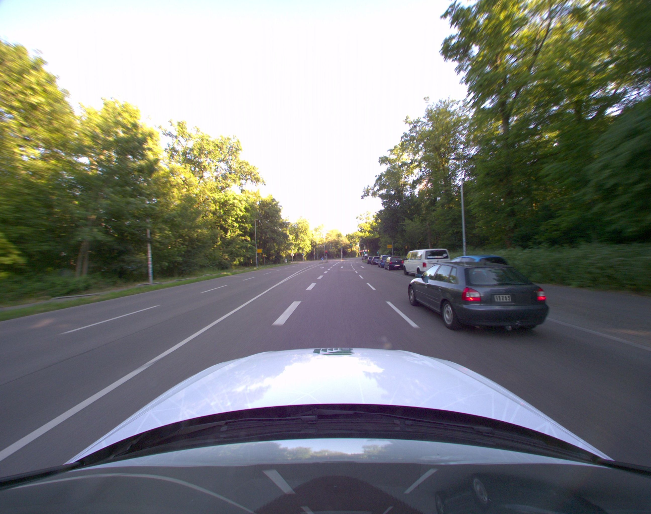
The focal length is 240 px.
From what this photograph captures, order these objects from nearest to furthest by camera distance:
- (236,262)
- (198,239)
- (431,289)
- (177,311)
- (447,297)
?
(447,297), (431,289), (177,311), (198,239), (236,262)

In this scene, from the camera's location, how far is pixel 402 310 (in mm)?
6866

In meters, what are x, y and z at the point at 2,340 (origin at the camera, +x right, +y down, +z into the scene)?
(-6.54, 1.68, 4.86)

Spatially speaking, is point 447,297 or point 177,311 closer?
point 447,297

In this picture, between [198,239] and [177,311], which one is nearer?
[177,311]

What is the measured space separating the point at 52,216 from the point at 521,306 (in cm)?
2214

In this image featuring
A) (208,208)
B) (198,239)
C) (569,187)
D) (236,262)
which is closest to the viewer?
(569,187)

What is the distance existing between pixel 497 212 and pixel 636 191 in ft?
34.0

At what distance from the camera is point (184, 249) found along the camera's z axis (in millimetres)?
20998

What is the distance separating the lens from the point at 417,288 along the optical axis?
7.09 m

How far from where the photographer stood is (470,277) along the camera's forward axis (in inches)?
179

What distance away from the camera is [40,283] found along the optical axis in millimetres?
12020

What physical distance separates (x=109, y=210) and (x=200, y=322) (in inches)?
492

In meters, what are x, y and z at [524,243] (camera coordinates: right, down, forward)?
(12.35, -0.75, 15.45)

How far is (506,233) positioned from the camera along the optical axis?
18.6 metres

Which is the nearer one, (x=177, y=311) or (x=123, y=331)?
(x=123, y=331)

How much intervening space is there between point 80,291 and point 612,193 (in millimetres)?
24852

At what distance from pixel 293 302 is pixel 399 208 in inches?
1586

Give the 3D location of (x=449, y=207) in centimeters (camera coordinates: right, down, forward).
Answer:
(1428, -568, 2906)

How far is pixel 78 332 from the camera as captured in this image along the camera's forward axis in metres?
5.24

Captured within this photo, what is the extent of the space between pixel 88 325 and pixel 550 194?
26738 millimetres

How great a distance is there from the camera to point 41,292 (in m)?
11.4

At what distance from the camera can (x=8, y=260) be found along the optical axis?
10580 mm
